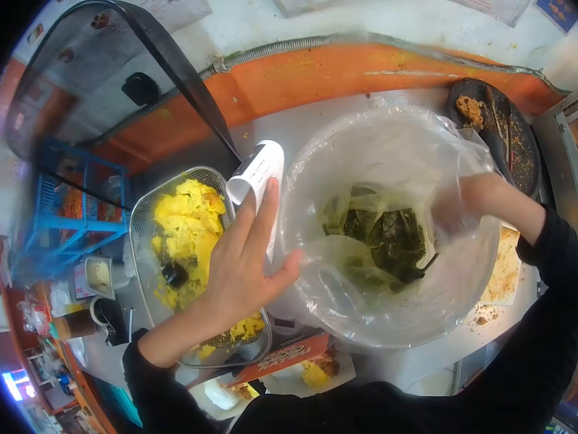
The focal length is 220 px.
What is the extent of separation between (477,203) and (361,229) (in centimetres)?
26.9

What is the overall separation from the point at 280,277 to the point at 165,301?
0.401 m

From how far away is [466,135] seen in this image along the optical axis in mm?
203

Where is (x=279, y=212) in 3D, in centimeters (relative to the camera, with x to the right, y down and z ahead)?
(-0.9, -0.4, 21.5)

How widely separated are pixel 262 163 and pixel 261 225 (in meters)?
0.047

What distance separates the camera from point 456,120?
1.215 ft

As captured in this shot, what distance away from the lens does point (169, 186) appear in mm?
405

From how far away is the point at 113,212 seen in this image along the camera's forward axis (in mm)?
545

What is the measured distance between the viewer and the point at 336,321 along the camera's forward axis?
0.198 meters

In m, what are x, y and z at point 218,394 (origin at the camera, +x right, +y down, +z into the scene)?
(-0.180, 0.419, 0.385)

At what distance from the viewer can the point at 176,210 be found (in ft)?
1.393

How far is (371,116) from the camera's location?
21.4 cm

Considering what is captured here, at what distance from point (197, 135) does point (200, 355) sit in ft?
1.675

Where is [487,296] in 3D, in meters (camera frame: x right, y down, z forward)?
(0.460, 0.184, 0.336)

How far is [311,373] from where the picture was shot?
0.360 m

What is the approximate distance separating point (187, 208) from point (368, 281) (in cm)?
36.8

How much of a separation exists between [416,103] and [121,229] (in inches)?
32.45

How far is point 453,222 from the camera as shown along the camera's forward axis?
0.184 metres
